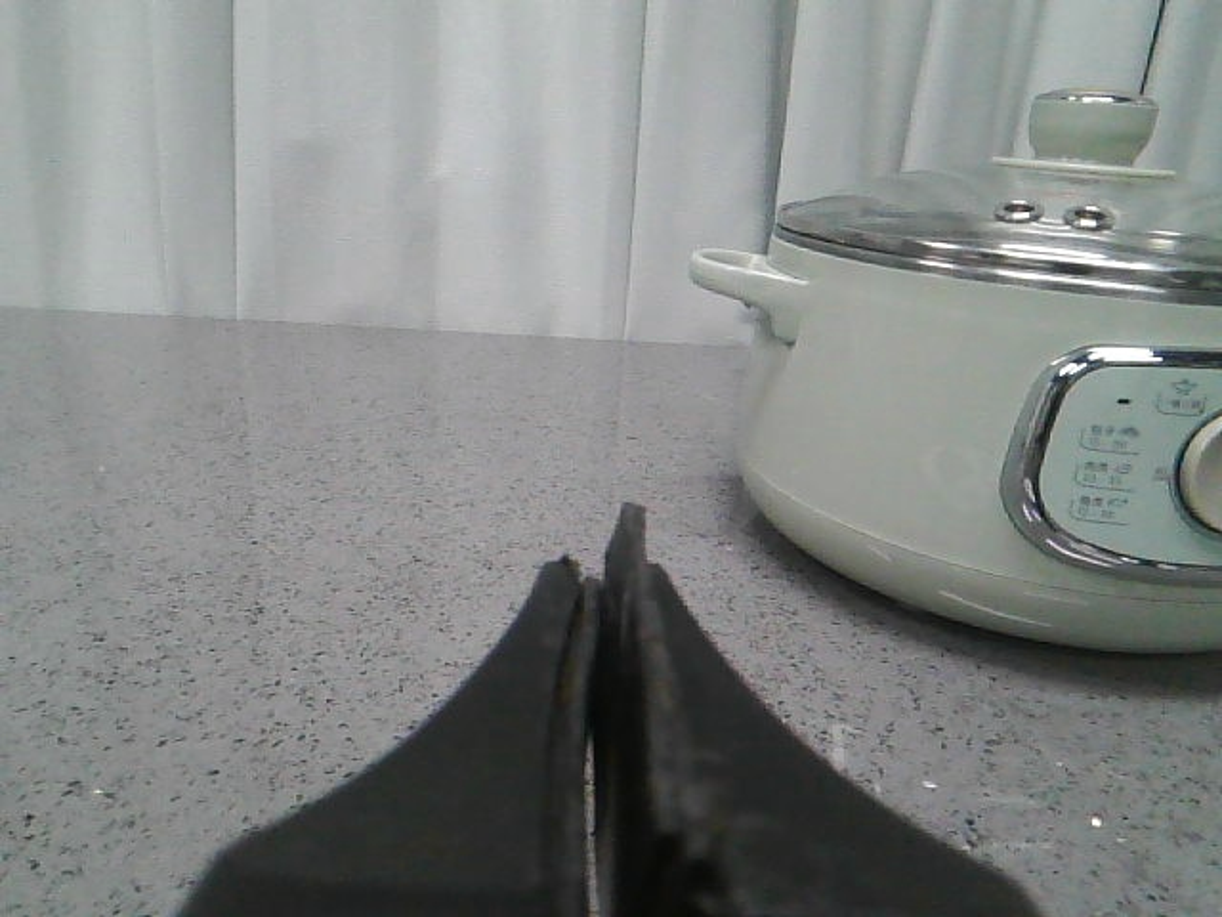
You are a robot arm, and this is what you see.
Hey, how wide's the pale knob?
2.7cm
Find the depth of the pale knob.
36.3cm
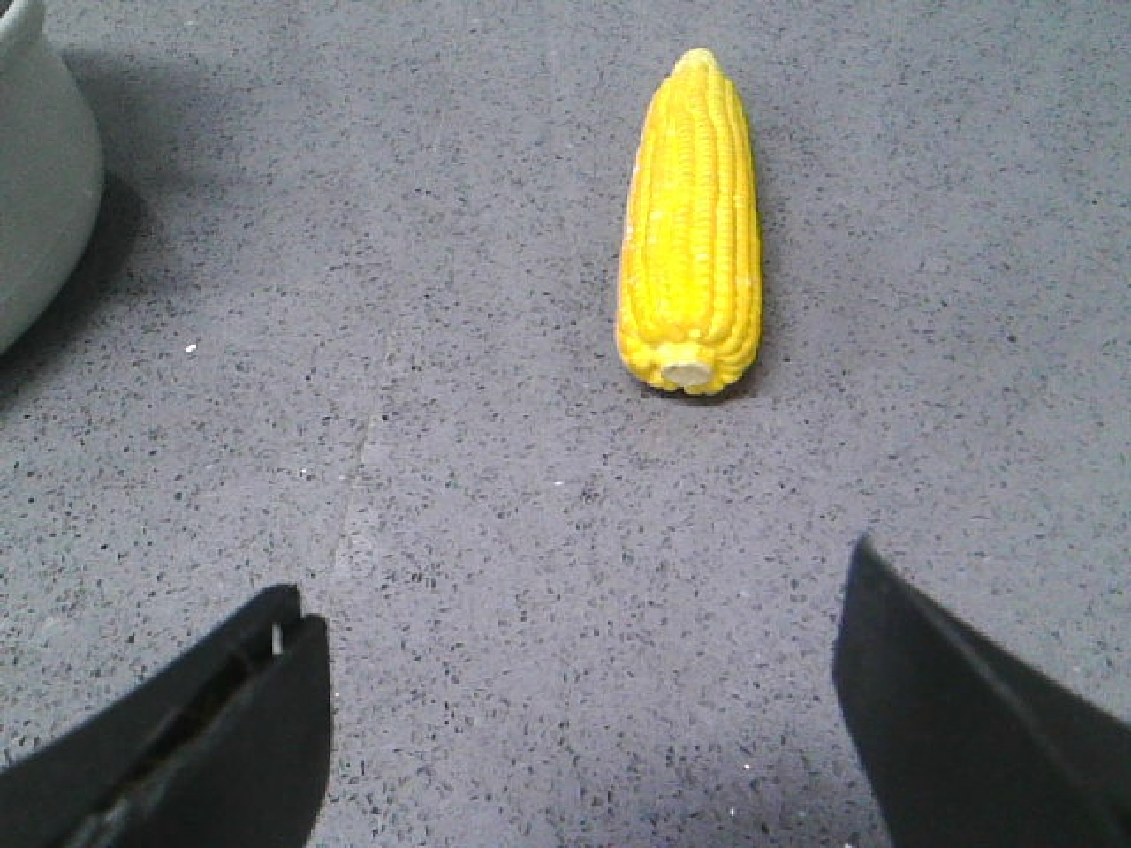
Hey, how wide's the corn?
5.0cm
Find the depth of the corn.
31.1cm
